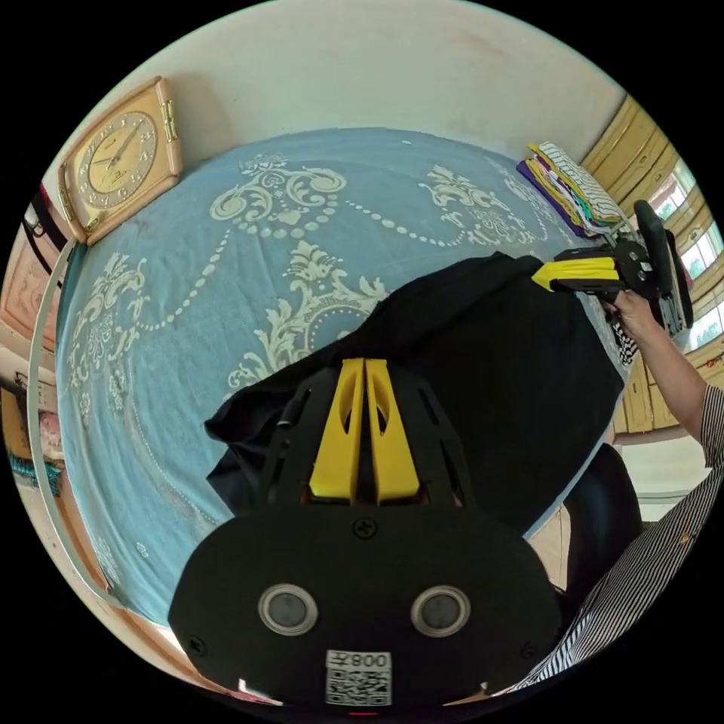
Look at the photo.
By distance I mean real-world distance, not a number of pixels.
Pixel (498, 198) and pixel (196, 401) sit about 73 centimetres from each other.
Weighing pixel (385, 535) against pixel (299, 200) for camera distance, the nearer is pixel (385, 535).
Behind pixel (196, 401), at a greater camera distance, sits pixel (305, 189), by 9 centimetres.
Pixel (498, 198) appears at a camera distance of 37 centimetres.
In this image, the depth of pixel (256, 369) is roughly 21 centimetres.
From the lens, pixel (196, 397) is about 19 centimetres away.
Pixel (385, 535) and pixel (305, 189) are 43 centimetres apart.
